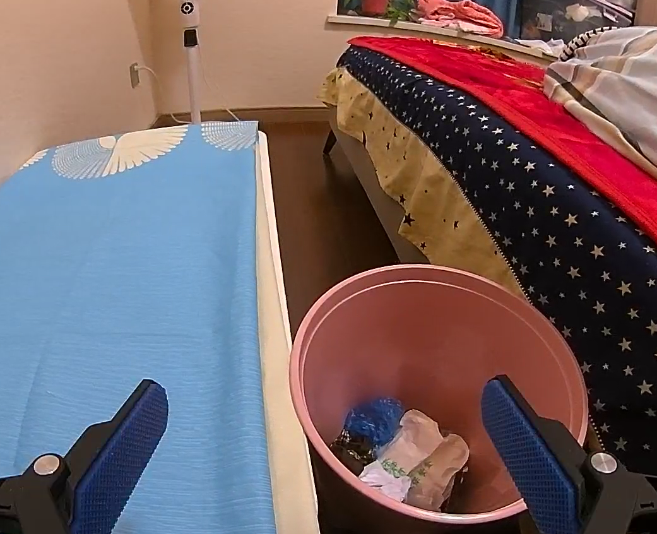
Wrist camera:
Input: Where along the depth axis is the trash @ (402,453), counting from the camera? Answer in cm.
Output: I'd say 41.4cm.
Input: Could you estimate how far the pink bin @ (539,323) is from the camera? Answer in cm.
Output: Roughly 32.6cm.
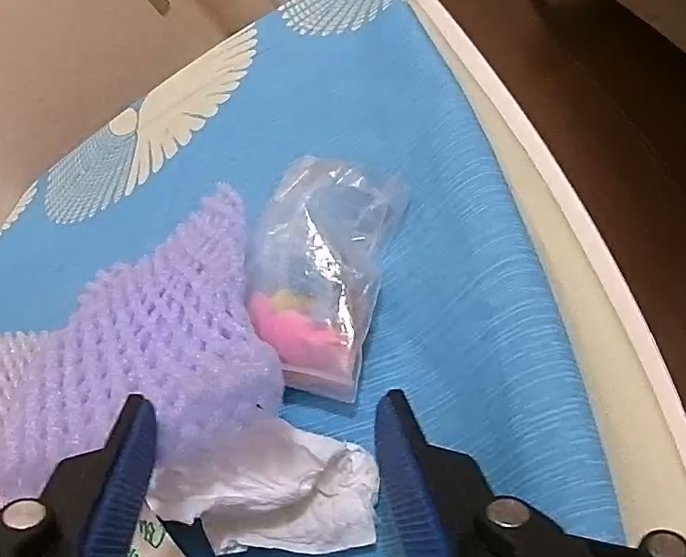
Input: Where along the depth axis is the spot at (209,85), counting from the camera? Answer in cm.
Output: I'd say 42.5cm.
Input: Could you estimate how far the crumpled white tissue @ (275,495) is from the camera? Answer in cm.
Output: Roughly 13.4cm.
